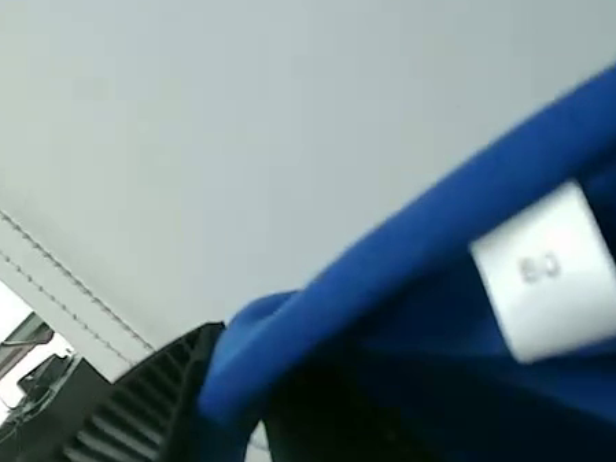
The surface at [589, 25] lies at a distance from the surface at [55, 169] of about 0.580 m.
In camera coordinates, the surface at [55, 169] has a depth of 0.727 m.
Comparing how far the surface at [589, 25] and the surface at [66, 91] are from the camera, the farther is the surface at [66, 91].
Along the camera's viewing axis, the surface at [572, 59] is 0.559 m out.
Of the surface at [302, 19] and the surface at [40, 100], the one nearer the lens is the surface at [302, 19].
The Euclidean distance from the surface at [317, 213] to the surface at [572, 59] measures 0.276 m.
